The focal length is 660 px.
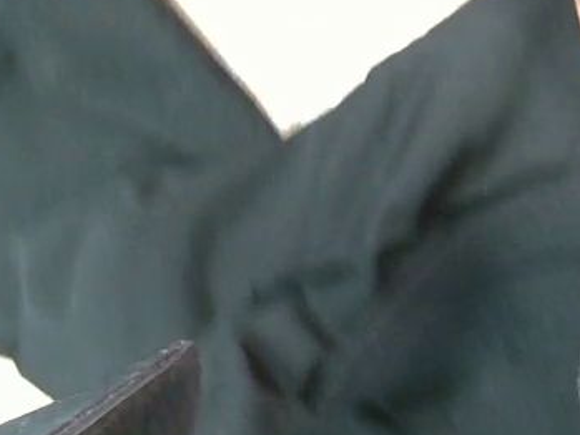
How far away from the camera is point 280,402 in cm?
23.4

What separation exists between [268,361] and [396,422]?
5.2cm

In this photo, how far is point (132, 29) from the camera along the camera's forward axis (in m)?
0.306

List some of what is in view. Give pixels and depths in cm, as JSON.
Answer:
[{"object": "garment", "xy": [481, 286], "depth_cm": 21.9}]

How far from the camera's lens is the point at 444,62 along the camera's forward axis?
0.234m

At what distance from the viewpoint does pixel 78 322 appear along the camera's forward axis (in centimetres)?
27.3

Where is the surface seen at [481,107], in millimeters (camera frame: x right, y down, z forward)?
(66, -38, 222)

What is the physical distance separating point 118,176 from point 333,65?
10.3 cm

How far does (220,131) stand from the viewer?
0.289m

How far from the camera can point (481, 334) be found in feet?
0.709

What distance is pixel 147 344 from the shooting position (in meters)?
0.257

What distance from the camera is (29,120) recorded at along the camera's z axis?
317 millimetres

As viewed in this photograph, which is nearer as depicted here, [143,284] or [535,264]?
[535,264]

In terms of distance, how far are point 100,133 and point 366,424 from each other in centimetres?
17.1

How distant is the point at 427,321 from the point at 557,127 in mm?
80

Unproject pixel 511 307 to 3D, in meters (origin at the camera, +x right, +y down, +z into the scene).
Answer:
(0.075, 0.031, 0.213)

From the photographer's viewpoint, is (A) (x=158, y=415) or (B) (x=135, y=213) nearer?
(A) (x=158, y=415)

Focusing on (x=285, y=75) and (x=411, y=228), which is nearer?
(x=411, y=228)
